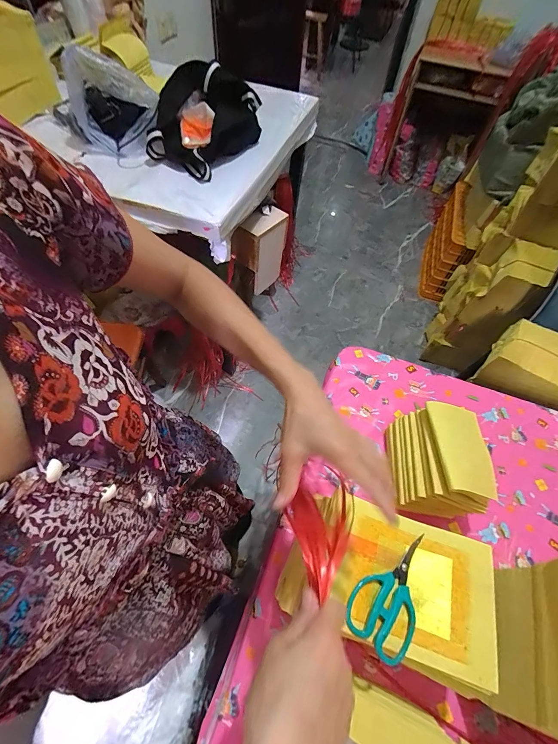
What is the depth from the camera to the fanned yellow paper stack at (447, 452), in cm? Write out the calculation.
Edge pixels: (438, 401), (438, 517)
Actual size across the line of sight ≈ 20.7 cm
Size in pixels = 517 - 401 = 116 px
Focal length ≈ 320 px
Depth = focal length × actual size / size in pixels = 320 × 20.7 / 116 = 57.1 cm
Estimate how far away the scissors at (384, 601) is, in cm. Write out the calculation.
Edge pixels: (411, 543), (400, 664)
Actual size across the line of sight ≈ 16.0 cm
Size in pixels = √((411 - 400)² + (664 - 543)²) = 121 px
Depth = focal length × actual size / size in pixels = 320 × 16.0 / 121 = 42.3 cm
